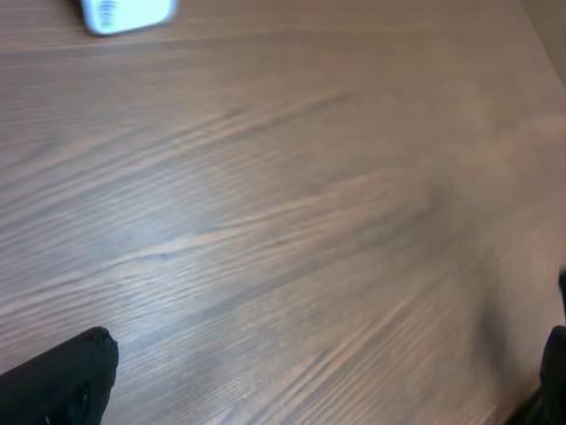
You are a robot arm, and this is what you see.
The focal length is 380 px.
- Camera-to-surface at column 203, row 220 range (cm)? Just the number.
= 39.3
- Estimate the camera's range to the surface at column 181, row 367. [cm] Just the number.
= 34.8
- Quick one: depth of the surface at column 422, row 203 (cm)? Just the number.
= 51.9
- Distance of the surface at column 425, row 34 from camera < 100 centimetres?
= yes
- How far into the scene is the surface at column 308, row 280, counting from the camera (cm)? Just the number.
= 41.9
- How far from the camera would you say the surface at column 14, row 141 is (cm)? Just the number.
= 34.9
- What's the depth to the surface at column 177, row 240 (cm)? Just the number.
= 37.8
